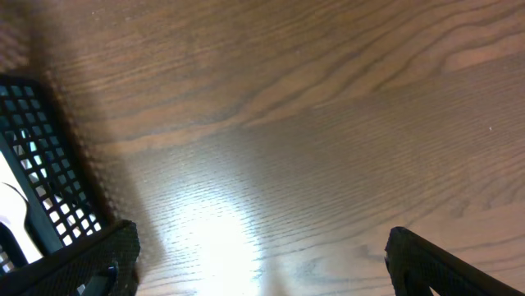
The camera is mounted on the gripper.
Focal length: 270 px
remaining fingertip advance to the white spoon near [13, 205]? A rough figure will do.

about 16 cm

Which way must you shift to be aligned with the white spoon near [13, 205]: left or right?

left

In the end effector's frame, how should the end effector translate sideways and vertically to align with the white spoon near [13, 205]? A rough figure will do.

27 cm to the left, then 10 cm down

